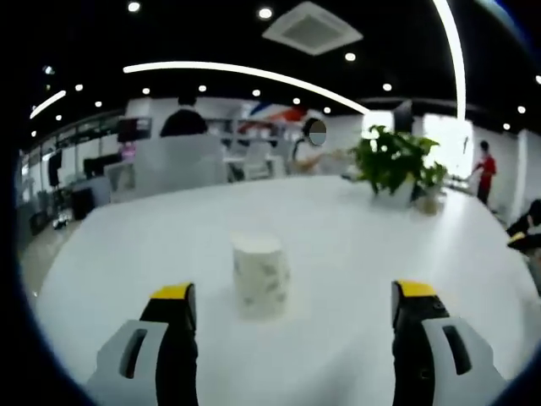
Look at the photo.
Say which is more distant from the camera: the spot at pixel 258,214 or the spot at pixel 250,320.
The spot at pixel 258,214
How far back from the lens is the spot at pixel 153,177?
Approx. 622mm
What is the depth value of the spot at pixel 341,130?
Approx. 5974mm
In this picture, how far from the camera is the spot at pixel 403,215?
Approx. 514mm
